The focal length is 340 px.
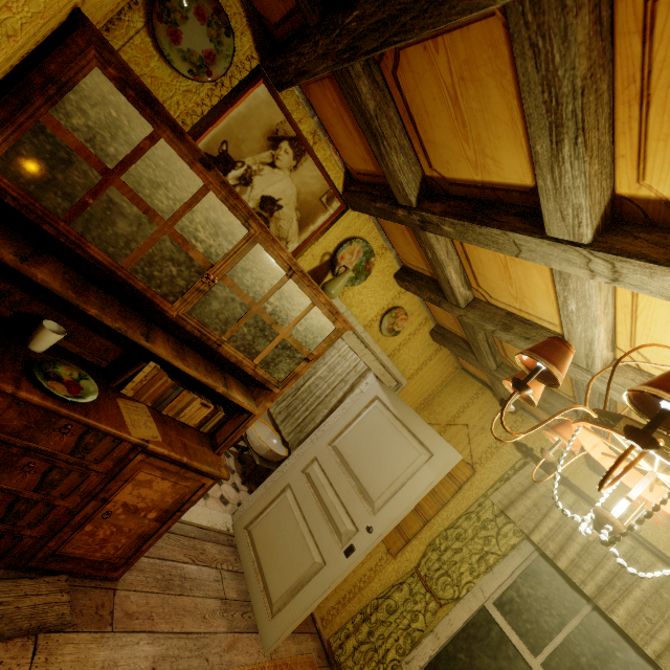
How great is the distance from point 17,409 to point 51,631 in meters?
1.19

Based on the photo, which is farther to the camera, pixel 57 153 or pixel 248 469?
pixel 248 469

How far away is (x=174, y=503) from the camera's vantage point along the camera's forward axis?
2062 millimetres

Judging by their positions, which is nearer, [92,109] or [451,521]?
[92,109]

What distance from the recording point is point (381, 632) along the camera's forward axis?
2.83m

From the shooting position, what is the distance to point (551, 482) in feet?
8.99

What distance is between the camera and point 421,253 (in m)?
2.39

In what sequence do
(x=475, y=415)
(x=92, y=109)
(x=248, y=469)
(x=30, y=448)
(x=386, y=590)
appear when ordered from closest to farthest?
1. (x=92, y=109)
2. (x=30, y=448)
3. (x=386, y=590)
4. (x=475, y=415)
5. (x=248, y=469)

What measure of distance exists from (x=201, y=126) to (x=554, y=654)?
13.5ft

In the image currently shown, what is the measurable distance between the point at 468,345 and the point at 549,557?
1.79 meters

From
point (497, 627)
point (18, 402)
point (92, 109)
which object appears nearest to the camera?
point (92, 109)

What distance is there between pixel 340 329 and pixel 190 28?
173cm

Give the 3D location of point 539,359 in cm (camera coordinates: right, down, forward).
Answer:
(63, 8, 102)

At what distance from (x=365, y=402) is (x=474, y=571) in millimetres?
1614

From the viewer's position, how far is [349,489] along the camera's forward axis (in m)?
2.90

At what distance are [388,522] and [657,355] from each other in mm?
2021

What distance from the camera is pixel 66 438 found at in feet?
5.25

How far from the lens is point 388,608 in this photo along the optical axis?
288cm

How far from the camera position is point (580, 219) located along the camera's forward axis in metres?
1.01

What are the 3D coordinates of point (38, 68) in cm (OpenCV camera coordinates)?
(-102, -91, 115)

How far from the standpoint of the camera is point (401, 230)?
7.72 feet

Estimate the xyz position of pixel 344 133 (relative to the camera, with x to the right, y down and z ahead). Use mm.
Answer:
(57, -1164, 1935)
